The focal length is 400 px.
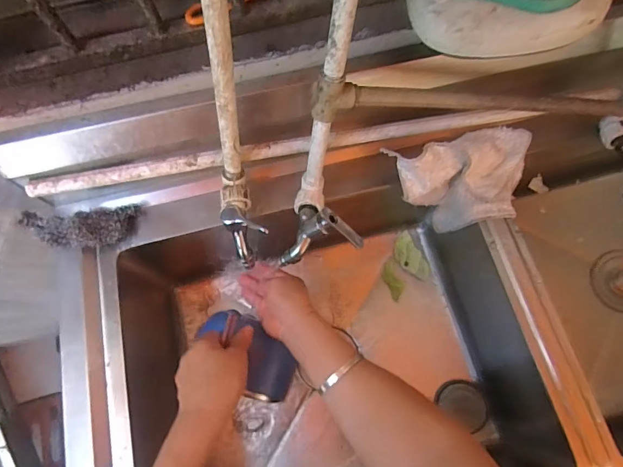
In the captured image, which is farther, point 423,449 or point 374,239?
point 374,239

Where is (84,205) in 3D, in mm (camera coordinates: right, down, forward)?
(-321, -40, 574)

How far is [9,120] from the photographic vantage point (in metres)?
0.506

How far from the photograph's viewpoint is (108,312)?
529 millimetres

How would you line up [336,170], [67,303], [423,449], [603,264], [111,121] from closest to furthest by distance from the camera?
[423,449] < [111,121] < [67,303] < [336,170] < [603,264]

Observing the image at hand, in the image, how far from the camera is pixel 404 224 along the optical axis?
78.4cm

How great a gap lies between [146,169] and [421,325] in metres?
0.528

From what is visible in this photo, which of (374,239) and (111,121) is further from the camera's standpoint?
(374,239)

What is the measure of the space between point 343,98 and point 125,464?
48.7 cm

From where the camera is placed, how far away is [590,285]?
2.397ft

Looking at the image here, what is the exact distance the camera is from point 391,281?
2.444 ft

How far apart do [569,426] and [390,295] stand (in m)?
0.337

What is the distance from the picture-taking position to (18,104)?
50.6 cm

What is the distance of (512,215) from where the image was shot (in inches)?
21.84

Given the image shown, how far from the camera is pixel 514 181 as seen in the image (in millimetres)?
591

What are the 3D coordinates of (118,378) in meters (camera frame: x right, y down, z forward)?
(-0.239, 0.179, 0.500)

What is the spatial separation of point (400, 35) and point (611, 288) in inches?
23.27

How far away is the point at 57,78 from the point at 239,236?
30.4 centimetres

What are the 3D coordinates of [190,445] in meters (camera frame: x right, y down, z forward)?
(-0.108, 0.190, 0.359)

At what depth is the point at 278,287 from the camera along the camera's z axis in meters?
0.495

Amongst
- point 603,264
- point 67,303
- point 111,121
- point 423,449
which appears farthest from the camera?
point 603,264

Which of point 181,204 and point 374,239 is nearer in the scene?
point 181,204

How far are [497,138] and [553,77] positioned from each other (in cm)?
21.4
